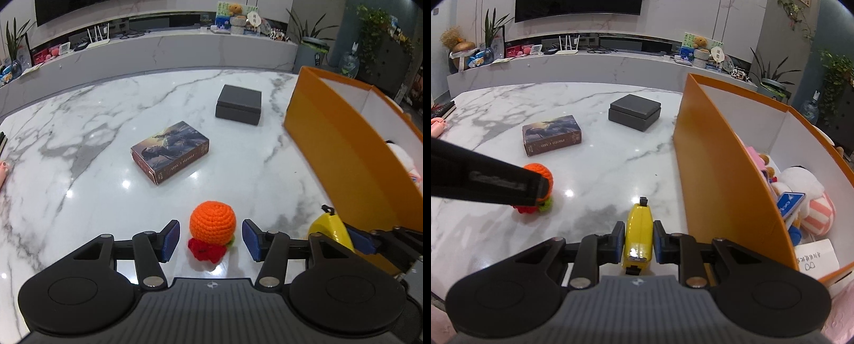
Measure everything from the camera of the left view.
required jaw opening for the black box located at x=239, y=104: 0.070 metres.
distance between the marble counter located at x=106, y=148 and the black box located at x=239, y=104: 0.216 metres.
